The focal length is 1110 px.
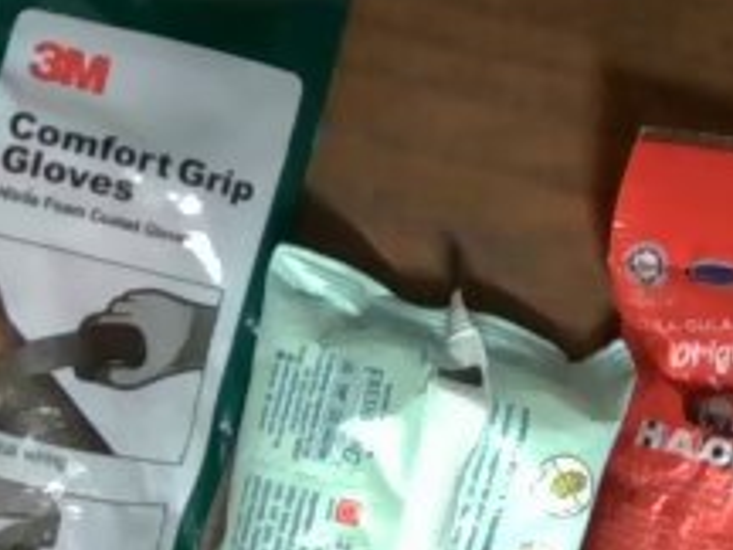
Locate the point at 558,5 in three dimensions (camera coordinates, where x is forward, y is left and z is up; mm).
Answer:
(249, -43, 61)

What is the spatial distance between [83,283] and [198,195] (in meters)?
0.030

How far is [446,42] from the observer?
0.812 feet

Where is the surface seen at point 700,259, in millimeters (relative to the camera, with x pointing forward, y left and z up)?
(230, -70, 3)

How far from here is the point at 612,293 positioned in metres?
0.251

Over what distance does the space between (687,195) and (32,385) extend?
0.457ft

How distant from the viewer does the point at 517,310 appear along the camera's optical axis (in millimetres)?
249

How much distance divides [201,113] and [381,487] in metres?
0.086

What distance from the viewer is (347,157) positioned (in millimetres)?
246

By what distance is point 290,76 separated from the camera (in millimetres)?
236

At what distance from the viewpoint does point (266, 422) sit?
22.4cm

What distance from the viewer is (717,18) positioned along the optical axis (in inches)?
9.95

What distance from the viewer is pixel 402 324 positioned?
0.232 metres

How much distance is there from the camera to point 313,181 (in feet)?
0.804

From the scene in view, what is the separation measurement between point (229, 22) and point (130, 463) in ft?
0.310

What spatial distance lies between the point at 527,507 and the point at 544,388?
25mm

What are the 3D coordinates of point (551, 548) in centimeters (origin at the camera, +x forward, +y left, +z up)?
(22.5, -3.8, -5.6)

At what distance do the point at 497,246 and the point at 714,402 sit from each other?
58mm
